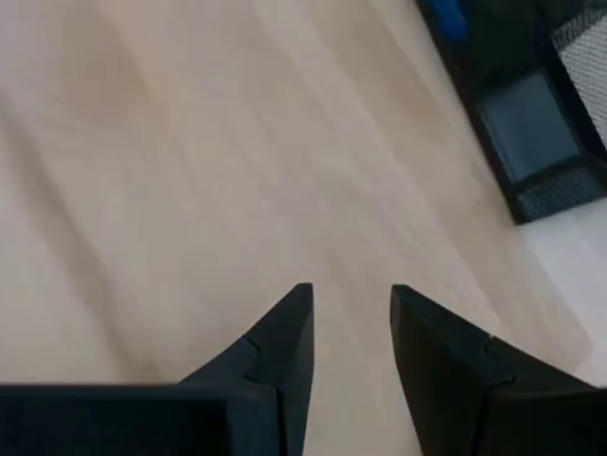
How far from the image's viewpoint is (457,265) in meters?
0.20

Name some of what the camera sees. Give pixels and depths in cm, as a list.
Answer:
- organizer (562,114): 26.7 cm

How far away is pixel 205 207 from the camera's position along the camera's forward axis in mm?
155

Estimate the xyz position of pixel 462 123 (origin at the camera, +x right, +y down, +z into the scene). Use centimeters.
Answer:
(9.2, -6.0, 23.2)

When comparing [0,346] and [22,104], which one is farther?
[22,104]

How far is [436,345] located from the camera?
0.239 feet

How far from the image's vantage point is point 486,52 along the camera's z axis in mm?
237

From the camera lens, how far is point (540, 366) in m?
0.06

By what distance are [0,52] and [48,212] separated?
0.201 ft

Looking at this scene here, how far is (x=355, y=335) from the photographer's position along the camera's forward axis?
0.536 ft

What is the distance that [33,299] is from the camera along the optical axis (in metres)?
0.12

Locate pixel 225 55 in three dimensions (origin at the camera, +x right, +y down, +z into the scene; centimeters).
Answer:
(-3.4, -7.7, 18.1)

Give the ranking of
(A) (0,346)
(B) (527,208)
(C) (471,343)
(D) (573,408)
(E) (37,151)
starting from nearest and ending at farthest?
(D) (573,408) < (C) (471,343) < (A) (0,346) < (E) (37,151) < (B) (527,208)

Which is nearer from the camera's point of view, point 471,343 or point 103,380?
point 471,343

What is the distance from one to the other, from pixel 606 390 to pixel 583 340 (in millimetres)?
223

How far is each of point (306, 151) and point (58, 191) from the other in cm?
9.7

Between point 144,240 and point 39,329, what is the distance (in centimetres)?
4.1

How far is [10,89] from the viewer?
0.14m
